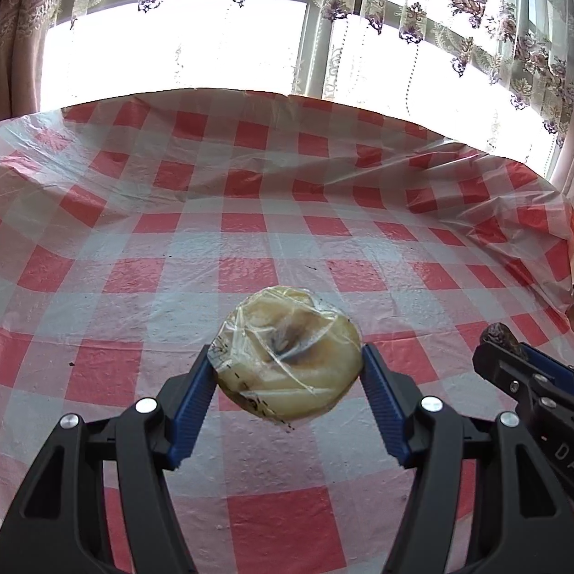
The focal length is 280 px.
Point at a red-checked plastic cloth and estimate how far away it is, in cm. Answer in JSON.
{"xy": [94, 241], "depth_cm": 27.7}
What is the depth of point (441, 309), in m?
0.27
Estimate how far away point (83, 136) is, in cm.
33.4
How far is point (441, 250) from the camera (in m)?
0.39
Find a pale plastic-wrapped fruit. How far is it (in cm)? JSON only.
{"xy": [285, 357], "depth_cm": 11.0}
